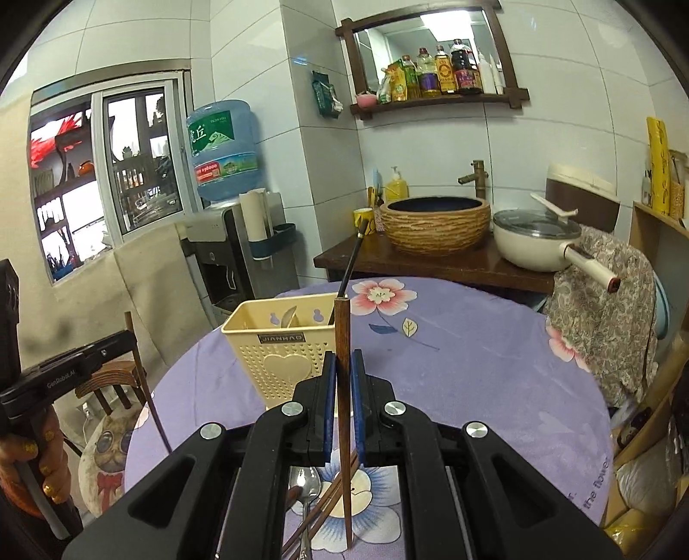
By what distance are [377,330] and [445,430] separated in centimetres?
42.7

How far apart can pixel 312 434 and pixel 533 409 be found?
331 mm

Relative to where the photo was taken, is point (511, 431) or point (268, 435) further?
point (511, 431)

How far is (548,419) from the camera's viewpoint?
22.8 cm

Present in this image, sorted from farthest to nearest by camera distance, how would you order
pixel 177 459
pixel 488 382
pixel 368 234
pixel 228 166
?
pixel 368 234, pixel 228 166, pixel 488 382, pixel 177 459

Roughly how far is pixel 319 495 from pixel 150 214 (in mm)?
1186

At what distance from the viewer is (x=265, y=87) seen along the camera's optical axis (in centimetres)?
76.4

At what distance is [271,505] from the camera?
0.039m

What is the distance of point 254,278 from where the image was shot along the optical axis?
0.936 m

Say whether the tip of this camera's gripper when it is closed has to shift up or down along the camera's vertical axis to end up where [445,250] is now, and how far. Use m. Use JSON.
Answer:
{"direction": "up", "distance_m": 0.154}

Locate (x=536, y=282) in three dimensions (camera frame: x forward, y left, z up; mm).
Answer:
(560, -505, 19)

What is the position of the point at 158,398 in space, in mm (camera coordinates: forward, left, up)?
(378, 351, -205)

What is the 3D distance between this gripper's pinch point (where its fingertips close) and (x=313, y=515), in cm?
20.8

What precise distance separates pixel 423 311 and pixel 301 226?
64.8cm

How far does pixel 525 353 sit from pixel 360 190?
3.353 feet

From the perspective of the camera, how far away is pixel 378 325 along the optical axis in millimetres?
507

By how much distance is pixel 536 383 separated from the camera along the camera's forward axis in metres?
0.283

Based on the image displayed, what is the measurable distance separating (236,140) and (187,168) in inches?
13.91

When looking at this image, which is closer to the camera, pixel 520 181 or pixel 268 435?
pixel 268 435

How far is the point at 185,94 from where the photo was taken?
78.8 centimetres

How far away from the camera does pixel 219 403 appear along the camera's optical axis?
36.8 centimetres

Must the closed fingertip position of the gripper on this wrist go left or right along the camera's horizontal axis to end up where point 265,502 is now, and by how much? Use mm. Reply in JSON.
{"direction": "left", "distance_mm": 17}

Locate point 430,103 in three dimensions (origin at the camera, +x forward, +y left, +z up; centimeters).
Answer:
(82.4, -34.5, 74.8)

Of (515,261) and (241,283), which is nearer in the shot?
(515,261)

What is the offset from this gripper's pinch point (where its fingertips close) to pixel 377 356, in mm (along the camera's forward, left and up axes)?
(298, -53, -73)

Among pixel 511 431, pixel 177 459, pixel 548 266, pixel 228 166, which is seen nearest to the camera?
pixel 177 459

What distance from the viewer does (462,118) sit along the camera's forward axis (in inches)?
32.40
